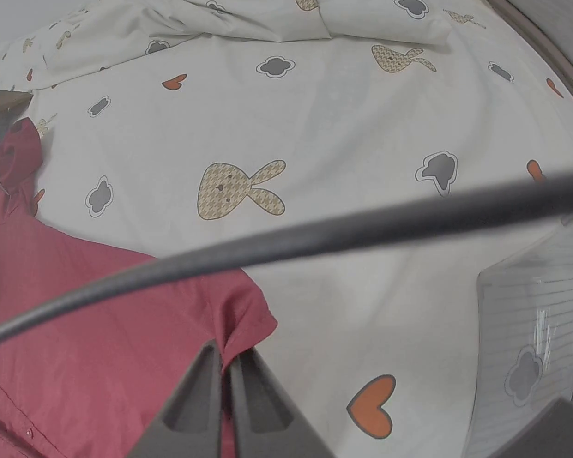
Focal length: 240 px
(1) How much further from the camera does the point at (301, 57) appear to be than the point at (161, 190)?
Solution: 6.0 centimeters
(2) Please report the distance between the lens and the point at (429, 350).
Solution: 15.3 centimeters
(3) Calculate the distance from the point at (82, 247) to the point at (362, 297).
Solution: 25.7 centimeters
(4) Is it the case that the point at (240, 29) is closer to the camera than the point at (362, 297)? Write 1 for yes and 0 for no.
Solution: 0
